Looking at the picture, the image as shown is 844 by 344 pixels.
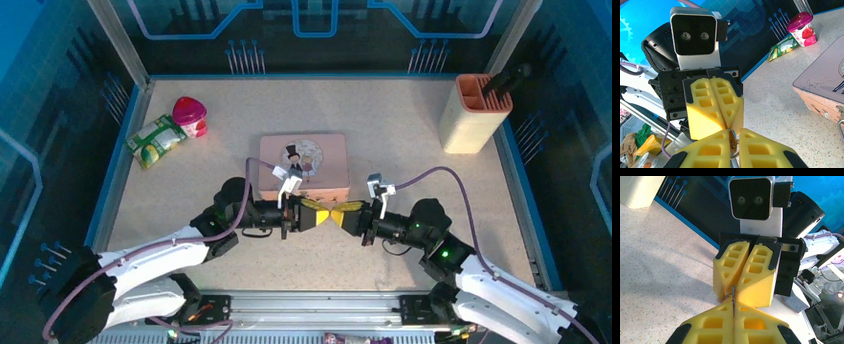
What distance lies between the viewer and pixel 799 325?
67.1 cm

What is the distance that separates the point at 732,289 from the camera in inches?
3.78

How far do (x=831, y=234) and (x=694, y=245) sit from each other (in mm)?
468

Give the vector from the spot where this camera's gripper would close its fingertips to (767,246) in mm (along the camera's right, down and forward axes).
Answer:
(34, -47, 43)

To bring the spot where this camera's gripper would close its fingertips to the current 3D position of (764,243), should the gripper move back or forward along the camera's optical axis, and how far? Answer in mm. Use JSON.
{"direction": "forward", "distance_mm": 47}

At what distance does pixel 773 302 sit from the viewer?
657mm

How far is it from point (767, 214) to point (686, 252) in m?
0.392

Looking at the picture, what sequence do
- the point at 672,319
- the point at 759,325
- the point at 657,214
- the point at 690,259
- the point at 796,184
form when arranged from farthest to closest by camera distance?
1. the point at 796,184
2. the point at 657,214
3. the point at 690,259
4. the point at 672,319
5. the point at 759,325

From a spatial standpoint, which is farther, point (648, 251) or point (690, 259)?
point (690, 259)

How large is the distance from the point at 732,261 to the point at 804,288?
1.368 m

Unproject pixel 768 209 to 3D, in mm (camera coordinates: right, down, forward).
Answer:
(37, -51, 139)

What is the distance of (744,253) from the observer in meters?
0.128

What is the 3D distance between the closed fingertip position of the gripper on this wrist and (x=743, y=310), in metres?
0.016

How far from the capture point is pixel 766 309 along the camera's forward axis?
0.570 meters

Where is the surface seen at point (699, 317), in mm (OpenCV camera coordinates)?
(-17, 29, 69)

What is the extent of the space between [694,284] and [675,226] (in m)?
0.279

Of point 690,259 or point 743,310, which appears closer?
point 743,310

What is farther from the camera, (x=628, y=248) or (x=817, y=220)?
(x=628, y=248)

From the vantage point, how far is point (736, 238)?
164 millimetres

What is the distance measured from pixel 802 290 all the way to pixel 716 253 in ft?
3.372

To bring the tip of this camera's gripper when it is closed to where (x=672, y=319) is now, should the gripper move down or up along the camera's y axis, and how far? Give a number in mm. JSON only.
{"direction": "down", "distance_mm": 94}

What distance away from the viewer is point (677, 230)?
534mm

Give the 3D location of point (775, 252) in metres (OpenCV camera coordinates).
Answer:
(0.041, -0.007, 0.127)

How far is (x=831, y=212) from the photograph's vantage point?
1.923 ft

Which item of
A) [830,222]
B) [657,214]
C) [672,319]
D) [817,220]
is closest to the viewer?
[817,220]

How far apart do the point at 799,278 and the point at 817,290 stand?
0.695 ft

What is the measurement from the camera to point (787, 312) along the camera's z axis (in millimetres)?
681
